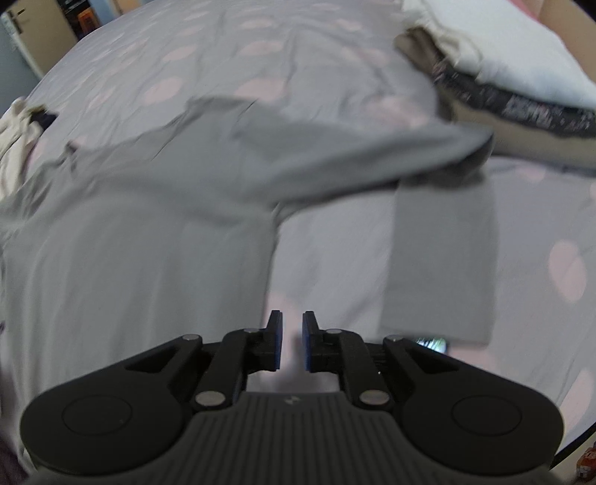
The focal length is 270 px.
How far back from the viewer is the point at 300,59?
348 millimetres

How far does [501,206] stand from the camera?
0.224 m

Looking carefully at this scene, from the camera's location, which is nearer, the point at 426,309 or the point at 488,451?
the point at 488,451

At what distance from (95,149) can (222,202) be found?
10.35 inches

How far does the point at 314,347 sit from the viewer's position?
97mm

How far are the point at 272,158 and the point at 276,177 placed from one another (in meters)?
0.025

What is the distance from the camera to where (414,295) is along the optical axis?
0.666 feet

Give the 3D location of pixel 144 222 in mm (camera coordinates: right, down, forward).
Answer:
(-146, -30, 248)

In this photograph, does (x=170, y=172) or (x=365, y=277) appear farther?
(x=170, y=172)

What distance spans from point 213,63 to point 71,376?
0.486 m

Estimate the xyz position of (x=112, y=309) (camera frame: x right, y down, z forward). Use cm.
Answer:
(-17.0, 5.2, 22.0)

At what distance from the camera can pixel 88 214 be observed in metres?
0.264

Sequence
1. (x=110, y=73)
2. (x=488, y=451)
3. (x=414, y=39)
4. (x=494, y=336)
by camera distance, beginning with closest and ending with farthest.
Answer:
1. (x=488, y=451)
2. (x=494, y=336)
3. (x=414, y=39)
4. (x=110, y=73)

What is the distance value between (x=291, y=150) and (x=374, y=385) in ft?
0.777

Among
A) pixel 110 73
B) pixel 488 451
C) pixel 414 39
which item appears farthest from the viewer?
pixel 110 73

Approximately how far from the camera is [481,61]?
0.586 ft

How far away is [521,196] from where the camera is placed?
227 millimetres

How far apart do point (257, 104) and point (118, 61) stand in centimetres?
54.4

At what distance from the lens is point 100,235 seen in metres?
0.250

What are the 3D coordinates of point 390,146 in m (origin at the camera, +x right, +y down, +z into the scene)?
(0.080, -0.088, 0.210)

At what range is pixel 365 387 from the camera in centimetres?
6.2

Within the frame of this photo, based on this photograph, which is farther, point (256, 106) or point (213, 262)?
point (256, 106)

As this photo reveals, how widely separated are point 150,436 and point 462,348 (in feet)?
0.714
